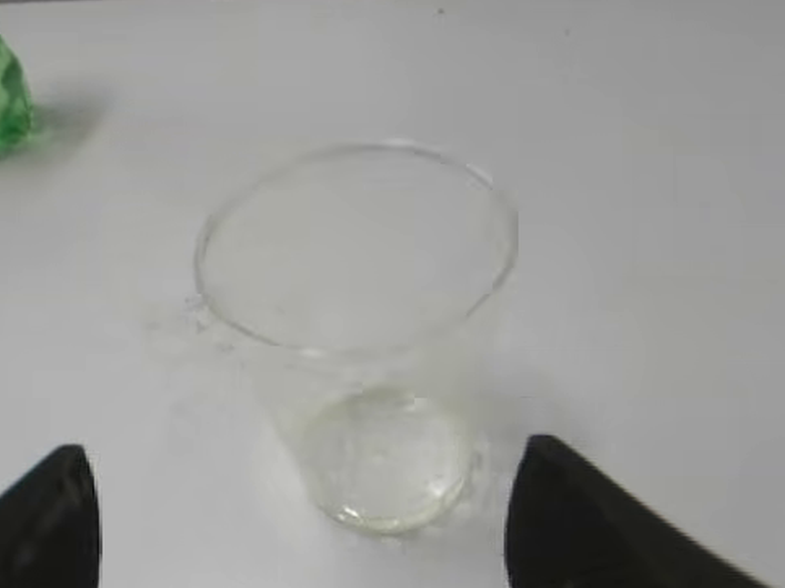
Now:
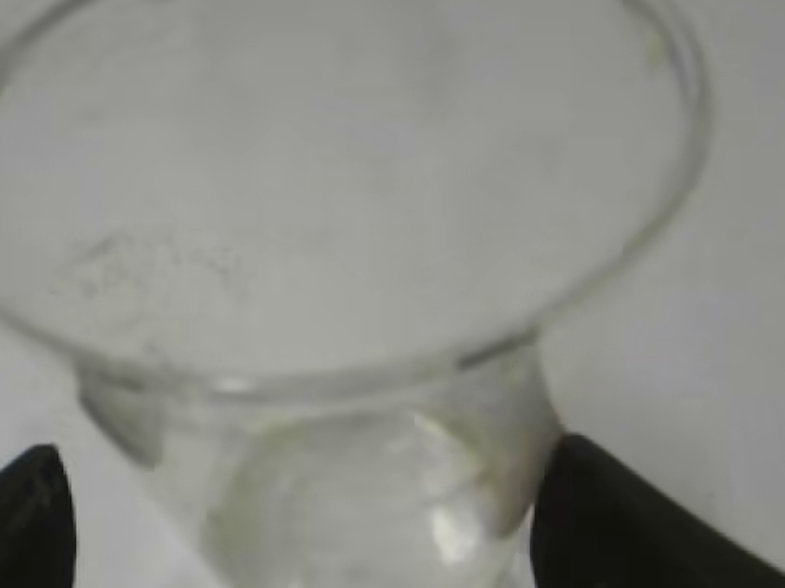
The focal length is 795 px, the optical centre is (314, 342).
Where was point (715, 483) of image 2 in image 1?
[596, 424]
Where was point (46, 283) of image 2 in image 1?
[172, 320]
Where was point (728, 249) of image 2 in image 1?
[615, 283]
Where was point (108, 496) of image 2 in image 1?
[226, 446]
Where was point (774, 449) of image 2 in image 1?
[633, 403]
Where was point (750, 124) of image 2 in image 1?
[637, 199]
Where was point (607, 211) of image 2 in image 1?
[538, 261]
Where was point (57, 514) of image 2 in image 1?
on the gripper
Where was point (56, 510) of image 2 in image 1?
on the gripper
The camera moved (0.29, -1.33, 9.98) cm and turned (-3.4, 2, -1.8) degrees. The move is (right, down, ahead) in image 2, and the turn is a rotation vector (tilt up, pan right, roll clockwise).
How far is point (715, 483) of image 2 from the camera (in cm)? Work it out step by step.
In image 1: (596, 424)
Lens distortion: small
With the camera's turn undone = (596, 424) rotated by (3.4, -2, 1.8) degrees = (562, 384)
Shift in x = 562 − 715 = -153 px
Pixels from centre = 562 − 314 = 248 px
Depth = (focal length × move right − pixels from centre × move ahead) / shift = (795 × 0.29 − 248 × 9.98) / (-153) = (230.55 − 2475.04) / (-153) = -2244.49 / (-153) = 14.7 cm
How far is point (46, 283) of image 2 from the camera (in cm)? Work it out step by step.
In image 1: (172, 320)
Lens distortion: small
With the camera's turn undone = (172, 320) rotated by (3.4, -2, 1.8) degrees = (144, 267)
Shift in x = 144 − 46 = 98 px
Pixels from centre = 144 − 314 = -170 px
Depth = (focal length × move right − pixels from centre × move ahead) / shift = (795 × 0.29 − (-170) × 9.98) / 98 = (230.55 − (-1696.6)) / 98 = 1927.15 / 98 = 19.7 cm
